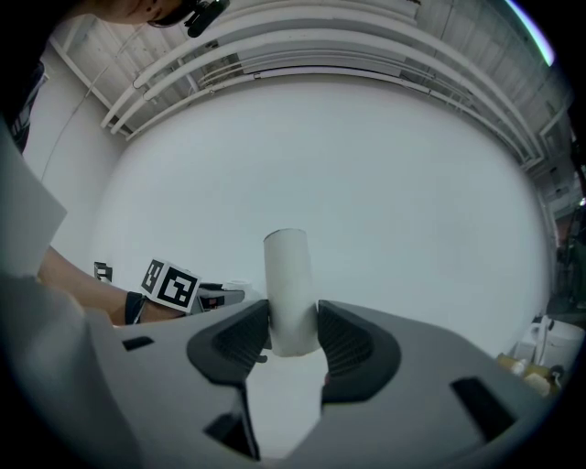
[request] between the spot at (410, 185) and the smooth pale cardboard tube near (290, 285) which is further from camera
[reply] The spot at (410, 185)
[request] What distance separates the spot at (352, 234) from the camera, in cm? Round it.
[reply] Approximately 38 cm
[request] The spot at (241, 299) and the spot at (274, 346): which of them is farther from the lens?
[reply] The spot at (241, 299)
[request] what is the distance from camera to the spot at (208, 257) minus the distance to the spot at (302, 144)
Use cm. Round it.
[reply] Approximately -8 cm
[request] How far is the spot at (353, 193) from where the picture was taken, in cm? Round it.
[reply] Approximately 41 cm
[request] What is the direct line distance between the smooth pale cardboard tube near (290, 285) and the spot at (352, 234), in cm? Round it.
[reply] Approximately 32 cm
